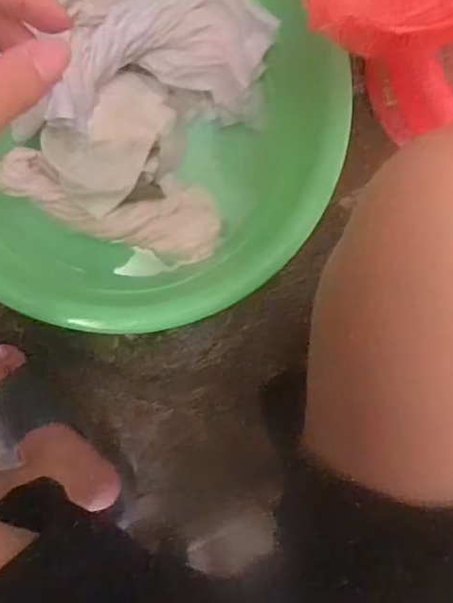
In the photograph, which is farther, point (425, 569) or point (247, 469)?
point (247, 469)

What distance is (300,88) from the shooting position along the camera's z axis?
2.155 ft

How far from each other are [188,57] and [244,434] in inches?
17.78

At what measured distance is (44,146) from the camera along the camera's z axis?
2.153 feet

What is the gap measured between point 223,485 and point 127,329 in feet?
0.89

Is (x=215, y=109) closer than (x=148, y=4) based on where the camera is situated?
No

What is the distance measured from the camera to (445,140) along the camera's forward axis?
271 mm

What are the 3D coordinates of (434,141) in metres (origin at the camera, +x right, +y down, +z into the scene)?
(0.096, -0.073, 0.274)

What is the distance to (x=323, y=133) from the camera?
625 millimetres

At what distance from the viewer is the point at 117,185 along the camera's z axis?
65.1 centimetres

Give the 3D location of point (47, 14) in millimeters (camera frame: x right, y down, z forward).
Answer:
(-75, -118, 248)

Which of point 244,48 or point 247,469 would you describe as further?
point 247,469

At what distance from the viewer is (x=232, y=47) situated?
645 mm

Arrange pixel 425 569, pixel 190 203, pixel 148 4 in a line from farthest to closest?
pixel 190 203 > pixel 148 4 > pixel 425 569

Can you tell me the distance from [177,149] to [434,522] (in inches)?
19.84

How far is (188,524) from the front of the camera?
733 millimetres

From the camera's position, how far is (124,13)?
59.8 centimetres

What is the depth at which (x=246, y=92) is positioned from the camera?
2.174ft

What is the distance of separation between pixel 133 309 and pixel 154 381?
0.537 ft

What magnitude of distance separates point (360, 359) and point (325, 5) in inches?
9.22

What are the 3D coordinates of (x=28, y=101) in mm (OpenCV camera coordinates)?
(-80, -79, 237)

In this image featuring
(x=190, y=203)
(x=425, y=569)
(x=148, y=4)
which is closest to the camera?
(x=425, y=569)

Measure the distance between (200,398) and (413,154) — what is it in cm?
51.4
